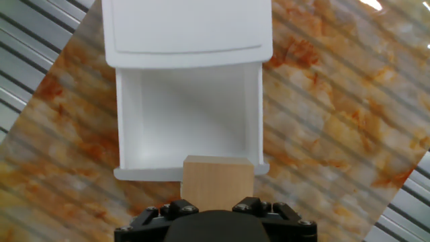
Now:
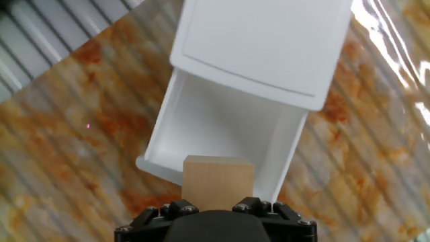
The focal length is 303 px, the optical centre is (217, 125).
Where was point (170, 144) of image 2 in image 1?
[152, 145]
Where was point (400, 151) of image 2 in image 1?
[383, 71]
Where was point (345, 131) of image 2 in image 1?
[321, 72]
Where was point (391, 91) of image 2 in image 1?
[354, 16]
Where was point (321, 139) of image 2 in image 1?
[301, 88]
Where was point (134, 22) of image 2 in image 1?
[79, 43]
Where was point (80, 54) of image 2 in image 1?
[42, 92]
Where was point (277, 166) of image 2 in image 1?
[256, 127]
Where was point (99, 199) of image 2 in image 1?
[112, 223]
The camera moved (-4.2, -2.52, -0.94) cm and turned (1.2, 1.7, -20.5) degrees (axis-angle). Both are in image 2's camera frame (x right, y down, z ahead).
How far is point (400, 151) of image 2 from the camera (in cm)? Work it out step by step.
Same point in image 1: (383, 71)
Lens distortion: small
Corrected for the turn = (383, 71) rotated by (-1.2, -1.7, 20.5) degrees = (379, 137)
Disparity in x = 379 − 400 = -21 px
Pixels from centre = 379 − 217 = 162 px
Depth = (focal length × move right − pixels from centre × move ahead) / disparity = (303 × (-4.2) − 162 × (-0.94)) / (-21) = (-1272.6 − (-152.28)) / (-21) = -1120.32 / (-21) = 53.3 cm
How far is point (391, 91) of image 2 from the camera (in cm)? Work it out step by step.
Same point in image 1: (354, 16)
Lens distortion: small
Corrected for the turn = (354, 16) rotated by (-1.2, -1.7, 20.5) degrees = (370, 77)
Disparity in x = 370 − 391 = -21 px
Pixels from centre = 370 − 217 = 153 px
Depth = (focal length × move right − pixels from centre × move ahead) / disparity = (303 × (-4.2) − 153 × (-0.94)) / (-21) = (-1272.6 − (-143.82)) / (-21) = -1128.78 / (-21) = 53.8 cm
